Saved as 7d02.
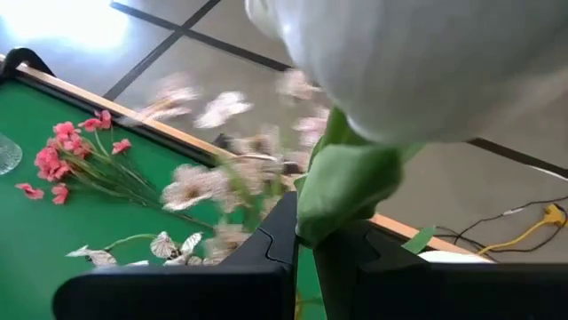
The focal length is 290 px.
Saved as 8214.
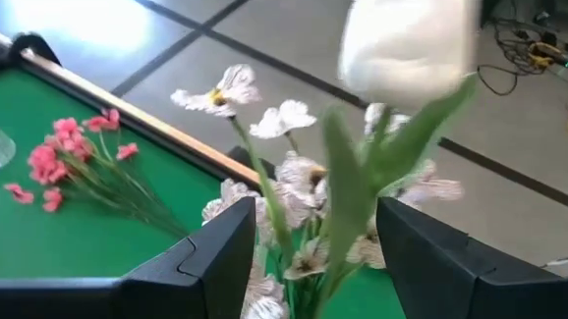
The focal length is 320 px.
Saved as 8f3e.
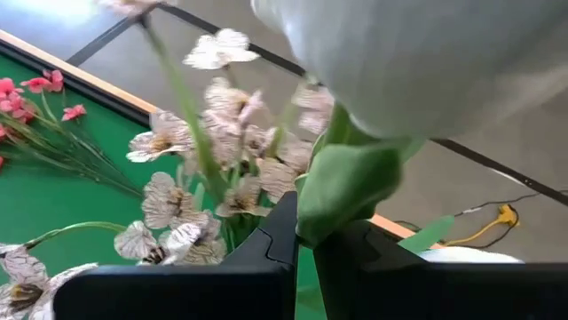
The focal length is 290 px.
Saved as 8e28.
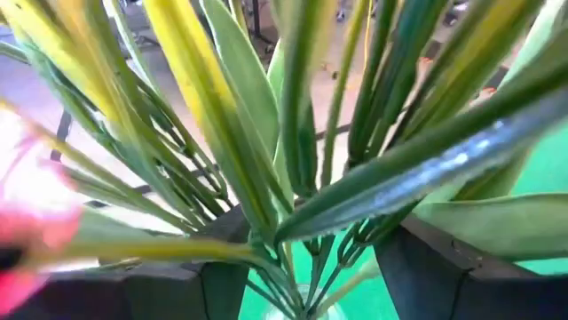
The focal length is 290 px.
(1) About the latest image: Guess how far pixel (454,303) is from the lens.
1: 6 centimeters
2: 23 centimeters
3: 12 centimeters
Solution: 1
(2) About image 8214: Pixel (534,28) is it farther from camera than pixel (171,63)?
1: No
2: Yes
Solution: 2
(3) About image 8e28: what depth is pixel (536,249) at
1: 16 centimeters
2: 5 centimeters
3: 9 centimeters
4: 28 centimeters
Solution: 3
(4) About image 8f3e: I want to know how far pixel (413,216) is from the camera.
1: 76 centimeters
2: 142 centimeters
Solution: 2
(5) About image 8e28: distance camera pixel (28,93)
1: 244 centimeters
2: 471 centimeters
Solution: 1
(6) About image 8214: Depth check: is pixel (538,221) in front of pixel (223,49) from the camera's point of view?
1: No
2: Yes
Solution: 2
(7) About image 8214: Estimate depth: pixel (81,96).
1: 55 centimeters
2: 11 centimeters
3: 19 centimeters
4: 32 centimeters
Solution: 1
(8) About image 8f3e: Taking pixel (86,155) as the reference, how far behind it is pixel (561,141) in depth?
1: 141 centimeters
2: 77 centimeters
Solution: 1
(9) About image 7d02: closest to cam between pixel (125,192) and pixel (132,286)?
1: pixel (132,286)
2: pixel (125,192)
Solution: 1
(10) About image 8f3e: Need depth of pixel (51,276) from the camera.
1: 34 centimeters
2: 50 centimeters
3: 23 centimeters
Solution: 1
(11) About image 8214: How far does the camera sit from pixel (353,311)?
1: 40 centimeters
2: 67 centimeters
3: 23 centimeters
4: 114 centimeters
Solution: 1
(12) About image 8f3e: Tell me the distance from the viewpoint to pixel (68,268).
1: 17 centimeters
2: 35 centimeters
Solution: 2
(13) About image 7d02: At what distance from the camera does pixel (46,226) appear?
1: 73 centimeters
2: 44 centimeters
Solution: 2
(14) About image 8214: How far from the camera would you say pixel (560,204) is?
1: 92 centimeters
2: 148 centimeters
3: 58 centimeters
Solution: 2
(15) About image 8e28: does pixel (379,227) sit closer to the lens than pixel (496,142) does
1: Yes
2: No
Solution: 2
